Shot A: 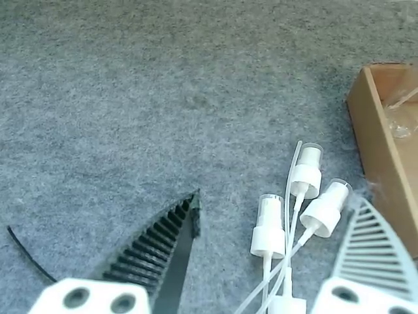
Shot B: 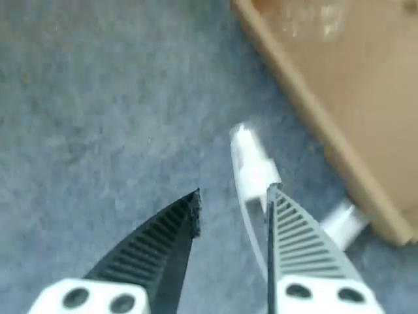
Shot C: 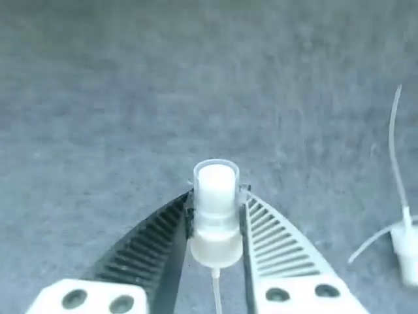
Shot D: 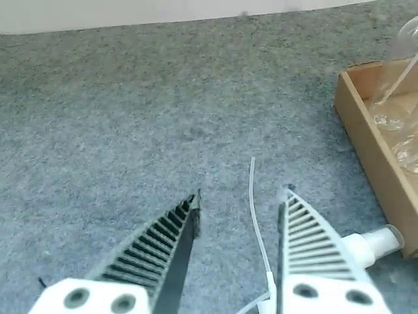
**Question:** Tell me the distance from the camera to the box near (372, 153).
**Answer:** 22.1 cm

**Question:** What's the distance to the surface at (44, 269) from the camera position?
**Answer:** 23.7 cm

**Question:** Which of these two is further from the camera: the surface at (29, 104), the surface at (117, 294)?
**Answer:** the surface at (29, 104)

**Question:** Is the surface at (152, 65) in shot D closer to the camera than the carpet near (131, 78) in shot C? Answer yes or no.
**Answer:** no

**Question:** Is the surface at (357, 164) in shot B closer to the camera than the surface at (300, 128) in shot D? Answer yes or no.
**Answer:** yes

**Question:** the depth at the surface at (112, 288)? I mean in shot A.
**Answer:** 7.6 cm

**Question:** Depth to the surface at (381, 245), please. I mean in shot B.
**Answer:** 16.1 cm

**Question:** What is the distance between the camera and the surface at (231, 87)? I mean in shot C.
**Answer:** 27.0 cm

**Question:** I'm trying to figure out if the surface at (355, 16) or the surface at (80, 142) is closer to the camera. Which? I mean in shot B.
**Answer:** the surface at (355, 16)

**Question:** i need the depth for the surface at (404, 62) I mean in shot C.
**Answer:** 23.2 cm

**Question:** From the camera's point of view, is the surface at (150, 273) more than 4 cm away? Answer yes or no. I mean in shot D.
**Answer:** yes

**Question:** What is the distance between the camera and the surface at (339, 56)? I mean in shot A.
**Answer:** 30.5 cm

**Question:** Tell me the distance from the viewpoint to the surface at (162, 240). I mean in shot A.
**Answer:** 10.4 cm

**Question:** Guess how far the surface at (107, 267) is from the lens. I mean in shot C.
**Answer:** 8.7 cm

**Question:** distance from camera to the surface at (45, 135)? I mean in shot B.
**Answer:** 21.8 cm

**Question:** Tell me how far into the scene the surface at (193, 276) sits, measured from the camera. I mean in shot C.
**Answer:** 28.6 cm

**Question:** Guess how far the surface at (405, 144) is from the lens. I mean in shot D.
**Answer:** 25.0 cm

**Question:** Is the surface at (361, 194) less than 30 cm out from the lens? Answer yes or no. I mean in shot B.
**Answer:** yes

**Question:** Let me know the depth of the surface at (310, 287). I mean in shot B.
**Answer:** 7.5 cm

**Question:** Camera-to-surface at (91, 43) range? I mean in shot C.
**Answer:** 30.7 cm

